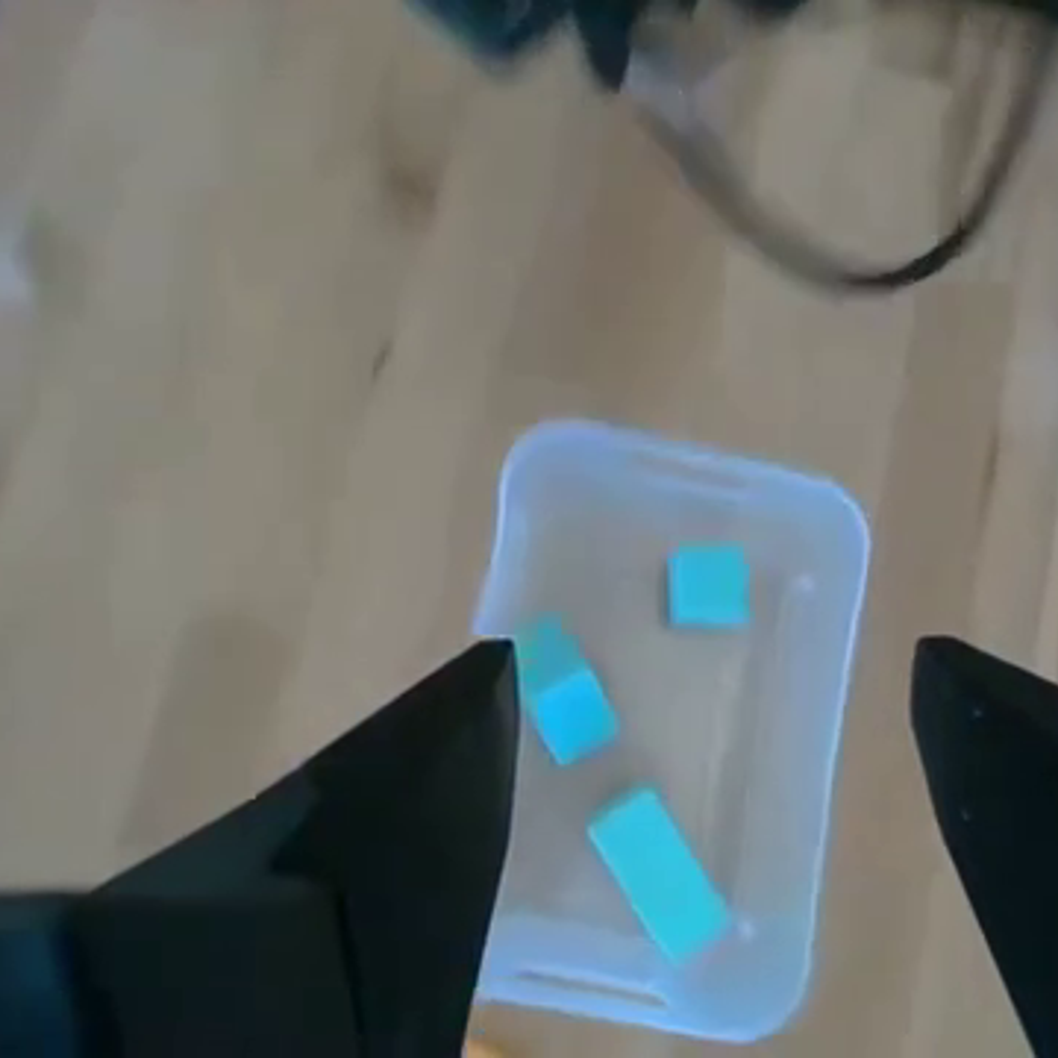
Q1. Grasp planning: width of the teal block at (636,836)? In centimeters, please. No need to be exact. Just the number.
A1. 3

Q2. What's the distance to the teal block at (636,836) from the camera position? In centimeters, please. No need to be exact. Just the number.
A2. 36

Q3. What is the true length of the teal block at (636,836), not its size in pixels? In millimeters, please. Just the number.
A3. 64

